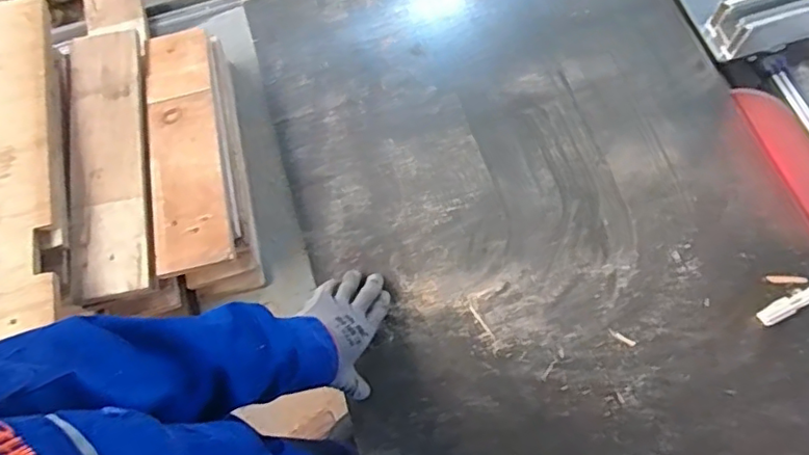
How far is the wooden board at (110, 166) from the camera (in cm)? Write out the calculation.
Edges: (100, 34), (112, 296)
Actual size ≈ 32.8 cm
Size in pixels = √((112 - 100)² + (296 - 34)²) = 262 px
Focal length ≈ 590 px
Depth = focal length × actual size / size in pixels = 590 × 32.8 / 262 = 73.9 cm
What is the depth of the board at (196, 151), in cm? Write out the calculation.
Edges: (178, 32), (196, 268)
Actual size ≈ 30.2 cm
Size in pixels = √((196 - 178)² + (268 - 32)²) = 237 px
Depth = focal length × actual size / size in pixels = 590 × 30.2 / 237 = 75.2 cm
